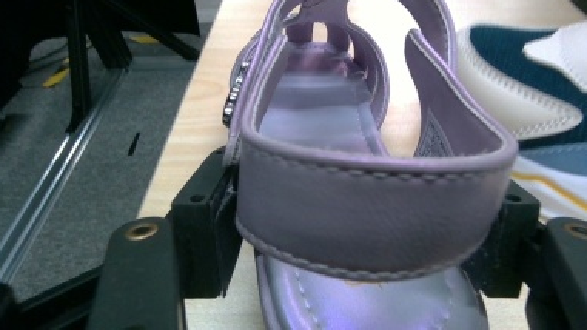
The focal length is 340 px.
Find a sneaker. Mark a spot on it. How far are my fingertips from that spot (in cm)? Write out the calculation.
Where the fingertips would meet: pixel (337, 167), depth ≈ 11.4 cm
Sneaker: pixel (549, 79), depth ≈ 13.2 cm
Ahead = object depth - fingertip depth = 13.2 - 11.4 = 1.8 cm
Right of the fingertips ≈ 8.6 cm
Down from the fingertips ≈ -3.4 cm
Distance = √(ahead² + right² + down²) = √(1.8² + 8.6² + (-3.4)²) = 9.4 cm
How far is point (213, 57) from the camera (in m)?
0.223
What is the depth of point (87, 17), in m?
1.070
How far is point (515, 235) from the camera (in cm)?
7.2
